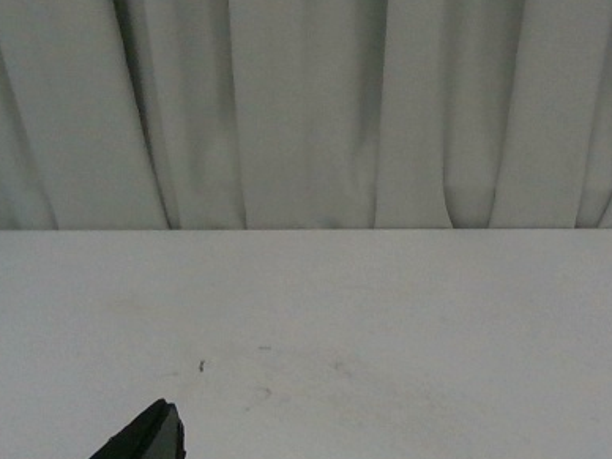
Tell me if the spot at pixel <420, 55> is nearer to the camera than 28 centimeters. no
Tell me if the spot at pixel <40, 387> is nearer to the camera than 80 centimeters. yes
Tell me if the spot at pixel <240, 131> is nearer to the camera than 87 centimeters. yes
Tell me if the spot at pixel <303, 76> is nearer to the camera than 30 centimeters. no
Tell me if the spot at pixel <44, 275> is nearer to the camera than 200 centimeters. yes
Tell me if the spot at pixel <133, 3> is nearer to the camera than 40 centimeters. no
